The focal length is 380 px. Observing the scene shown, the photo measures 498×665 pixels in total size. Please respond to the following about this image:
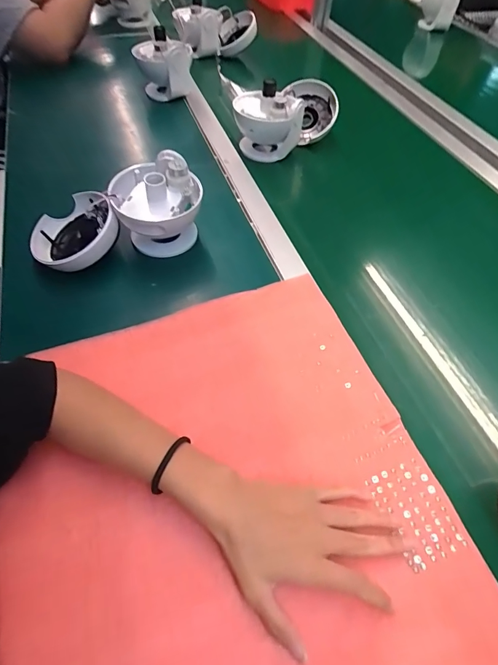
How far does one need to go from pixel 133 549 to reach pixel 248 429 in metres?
0.141

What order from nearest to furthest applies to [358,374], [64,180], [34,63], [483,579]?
1. [483,579]
2. [358,374]
3. [64,180]
4. [34,63]

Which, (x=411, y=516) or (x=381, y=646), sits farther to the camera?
(x=411, y=516)

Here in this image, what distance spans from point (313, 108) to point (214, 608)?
781 millimetres

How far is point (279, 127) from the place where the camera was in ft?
2.075

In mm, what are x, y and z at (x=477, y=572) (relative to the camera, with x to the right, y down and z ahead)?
(184, 193, 310)

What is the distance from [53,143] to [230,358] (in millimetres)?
557

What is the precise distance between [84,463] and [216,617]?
16.1 cm

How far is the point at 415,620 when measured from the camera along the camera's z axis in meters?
0.288

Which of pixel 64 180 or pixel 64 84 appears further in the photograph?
pixel 64 84

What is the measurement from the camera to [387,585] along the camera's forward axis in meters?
0.302

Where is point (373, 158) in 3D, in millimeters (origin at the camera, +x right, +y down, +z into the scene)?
(335, -467, 1032)

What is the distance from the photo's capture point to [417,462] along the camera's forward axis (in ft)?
1.191

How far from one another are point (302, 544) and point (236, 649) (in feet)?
0.281

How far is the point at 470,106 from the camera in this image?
1.508m

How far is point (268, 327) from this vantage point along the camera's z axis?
0.448m

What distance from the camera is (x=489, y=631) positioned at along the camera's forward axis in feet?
0.929

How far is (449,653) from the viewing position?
0.906 feet

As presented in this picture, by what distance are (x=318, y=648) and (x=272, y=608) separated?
4.5 centimetres

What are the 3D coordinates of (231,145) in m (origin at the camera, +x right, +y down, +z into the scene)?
(-0.033, -0.352, 0.723)

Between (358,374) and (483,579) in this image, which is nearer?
(483,579)

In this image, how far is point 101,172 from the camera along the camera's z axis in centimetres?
63.8

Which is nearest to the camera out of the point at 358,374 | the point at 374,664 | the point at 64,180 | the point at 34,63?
the point at 374,664
